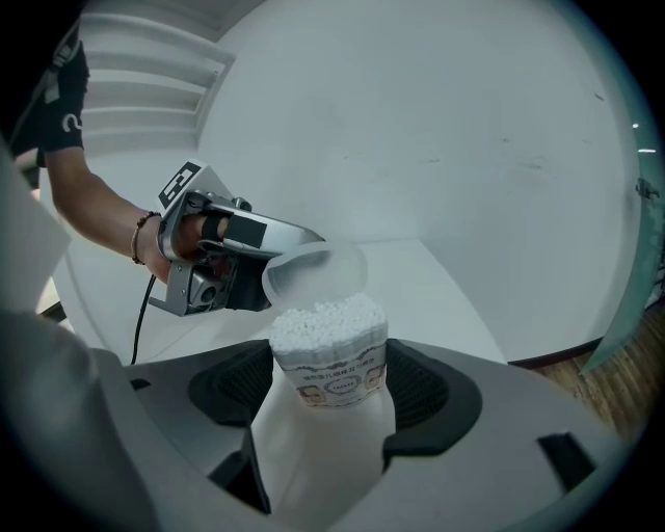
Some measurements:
**In this image, which is closer: the point at 338,240 or the point at 346,360?**
point at 346,360

**For this image, is the point at 304,365 less than 10 cm away from the camera?**
Yes.

**Find the real distance, not the image one, between the point at 304,365 and the point at 451,220. Answer in centimetres. Leave out the unit.**
58

**At what distance from the camera does the point at 375,329 appear? Answer in centimetres. Leave out the unit.**
8

**So how far away from us is the point at 451,220 in this picture? Answer in centimetres. Leave out the unit.**
43

